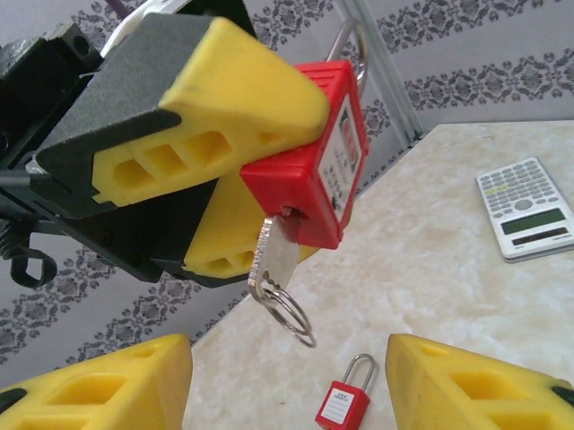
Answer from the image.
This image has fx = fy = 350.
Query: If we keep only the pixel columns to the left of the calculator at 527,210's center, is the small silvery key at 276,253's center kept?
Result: yes
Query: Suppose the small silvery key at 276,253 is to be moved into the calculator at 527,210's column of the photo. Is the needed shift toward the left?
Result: no
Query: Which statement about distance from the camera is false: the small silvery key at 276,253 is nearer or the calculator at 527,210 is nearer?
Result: the calculator is nearer
